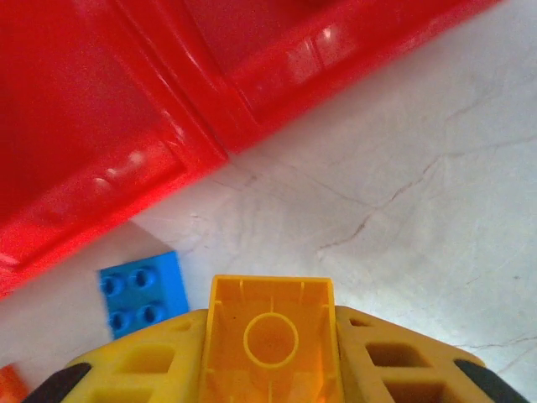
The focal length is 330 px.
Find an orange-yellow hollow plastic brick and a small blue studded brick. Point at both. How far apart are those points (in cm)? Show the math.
Orange-yellow hollow plastic brick: pixel (270, 322), depth ≈ 7.9 cm
Small blue studded brick: pixel (143, 294), depth ≈ 14.6 cm
Offset in the image plane ≈ 5.6 cm
Depth offset = 14.6 − 7.9 = 6.7 cm
Straight-line distance = √(offset in the image plane² + depth offset²) = √(5.6² + 6.7²) = 8.7 cm
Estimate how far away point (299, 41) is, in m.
0.108
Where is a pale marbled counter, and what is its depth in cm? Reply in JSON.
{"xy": [419, 185], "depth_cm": 14.4}
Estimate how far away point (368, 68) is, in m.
0.118
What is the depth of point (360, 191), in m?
0.149
